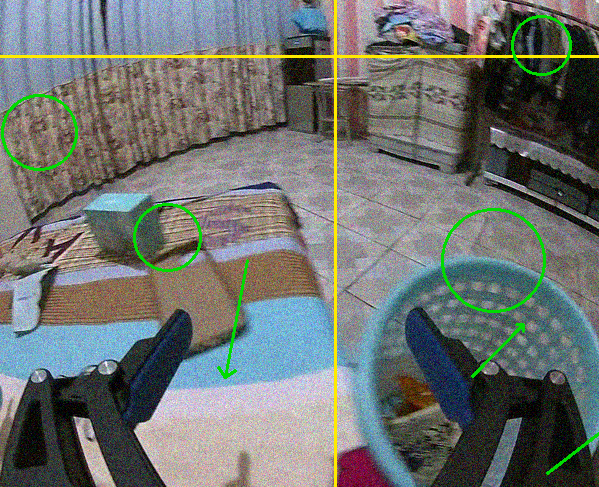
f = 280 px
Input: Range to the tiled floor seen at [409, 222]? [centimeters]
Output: 123.3
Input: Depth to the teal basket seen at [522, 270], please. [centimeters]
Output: 22.3
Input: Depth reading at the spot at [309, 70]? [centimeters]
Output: 233.9
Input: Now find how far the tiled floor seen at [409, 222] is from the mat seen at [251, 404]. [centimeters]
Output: 121.5
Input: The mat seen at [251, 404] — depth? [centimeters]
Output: 16.9
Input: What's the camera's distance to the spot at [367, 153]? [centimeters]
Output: 208.3
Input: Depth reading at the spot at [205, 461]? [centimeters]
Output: 13.1
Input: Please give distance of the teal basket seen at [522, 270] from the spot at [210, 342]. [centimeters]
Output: 31.0
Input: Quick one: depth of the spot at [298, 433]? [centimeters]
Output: 15.1
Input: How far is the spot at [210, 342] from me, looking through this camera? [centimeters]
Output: 20.7
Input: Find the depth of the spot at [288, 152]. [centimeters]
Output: 214.7
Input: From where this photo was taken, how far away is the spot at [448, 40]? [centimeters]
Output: 124.5
